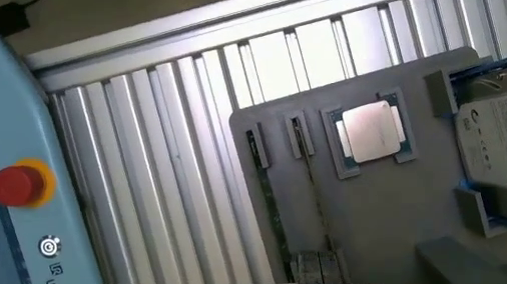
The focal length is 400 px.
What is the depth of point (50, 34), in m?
1.183
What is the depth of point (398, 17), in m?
0.324
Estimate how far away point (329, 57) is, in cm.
32.6
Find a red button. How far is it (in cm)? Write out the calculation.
Position in the image: (18, 186)
Edges: (19, 166), (19, 206)
Size in pixels = 206 - 166 = 40 px
True size ≈ 2.8 cm
Distance = focal length * true size / size in pixels = 400 * 2.8 / 40 = 28.0 cm
